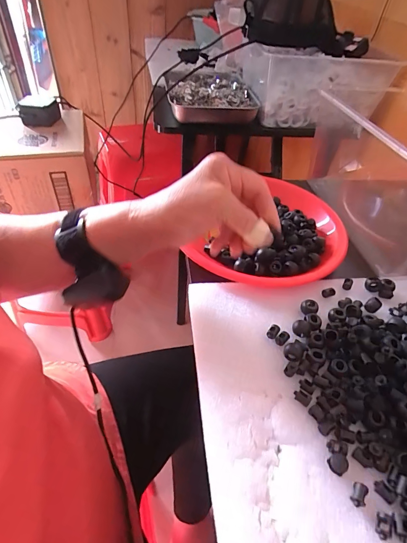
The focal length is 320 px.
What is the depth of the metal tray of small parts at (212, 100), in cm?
75.0
